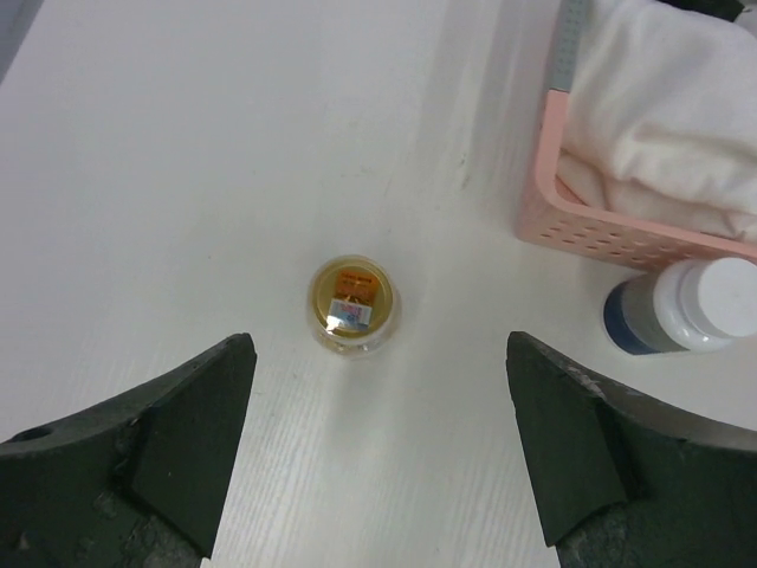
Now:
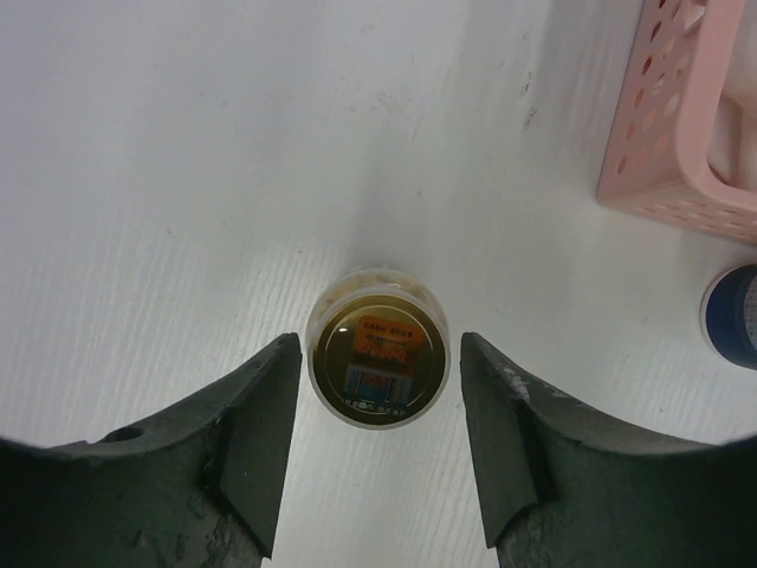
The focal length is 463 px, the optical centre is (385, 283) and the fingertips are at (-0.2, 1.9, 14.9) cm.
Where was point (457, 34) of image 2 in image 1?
[414, 129]
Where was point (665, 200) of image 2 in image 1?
[547, 223]
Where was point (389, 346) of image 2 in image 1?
[357, 287]
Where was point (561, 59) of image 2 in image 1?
[485, 144]
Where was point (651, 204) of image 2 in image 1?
[543, 229]
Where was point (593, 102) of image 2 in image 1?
[509, 171]
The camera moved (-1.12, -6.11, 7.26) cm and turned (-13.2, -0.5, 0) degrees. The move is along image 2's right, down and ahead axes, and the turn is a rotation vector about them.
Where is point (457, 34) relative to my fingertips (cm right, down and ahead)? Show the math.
Same point in image 1: (414, 129)
Lens distortion: small
With the camera's turn undone = (414, 129) rotated by (13.2, 0.5, 0) degrees = (422, -2)
Disparity in y = -2 - 34 = -36 px
Pixels from centre = -2 - 283 = -285 px
Depth = (focal length × move down - pixels from centre × move ahead) / disparity = (463 × (-6.11) - (-285) × 7.26) / (-36) = (-2828.93 - (-2069.1)) / (-36) = -759.83 / (-36) = 21.1 cm
Right of the camera = (x - centre x) × depth / focal length = (457 - 385) × 21.1 / 463 = 3.3 cm
Down from the camera = (y - centre y) × depth / focal length = (34 - 283) × 21.1 / 463 = -11.3 cm
Offset = (right, down, depth) - fingertips = (3.3, -11.3, 21.1) - (-0.2, 1.9, 14.9) = (3.5, -13.2, 6.2) cm
Between the fingers? no
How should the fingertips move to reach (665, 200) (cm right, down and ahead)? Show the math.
Same point in image 1: (547, 223)
Lens distortion: small
With the camera's turn undone = (547, 223) rotated by (13.2, 0.5, 0) degrees = (561, 109)
Disparity in x = 561 - 665 = -104 px
Pixels from centre = 561 - 385 = 176 px
Depth = (focal length × move right - pixels from centre × move ahead) / disparity = (463 × (-1.12) - 176 × 7.26) / (-104) = (-518.56 - 1277.76) / (-104) = -1796.32 / (-104) = 17.3 cm
Right of the camera = (x - centre x) × depth / focal length = (665 - 385) × 17.3 / 463 = 10.5 cm
Down from the camera = (y - centre y) × depth / focal length = (200 - 283) × 17.3 / 463 = -3.1 cm
Offset = (right, down, depth) - fingertips = (10.5, -3.1, 17.3) - (-0.2, 1.9, 14.9) = (10.7, -5.0, 2.4) cm
Between the fingers? no
